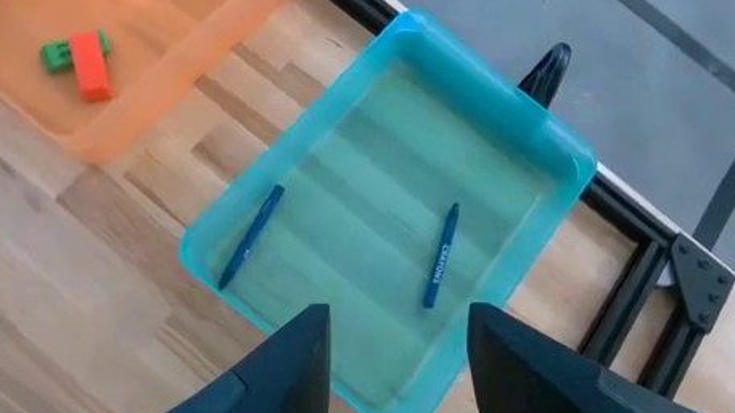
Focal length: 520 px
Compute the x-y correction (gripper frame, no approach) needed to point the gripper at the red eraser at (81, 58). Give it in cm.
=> It's 21.8 cm to the left and 4.4 cm up.
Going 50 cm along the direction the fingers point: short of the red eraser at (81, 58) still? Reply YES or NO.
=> NO
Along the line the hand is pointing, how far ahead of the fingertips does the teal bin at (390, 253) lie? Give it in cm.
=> It's 28.1 cm.
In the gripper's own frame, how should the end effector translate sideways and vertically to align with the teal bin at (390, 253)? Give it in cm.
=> In the gripper's frame, pointing the fingers straight at the teal bin at (390, 253) calls for a shift of 1.4 cm to the right and 10.1 cm down.
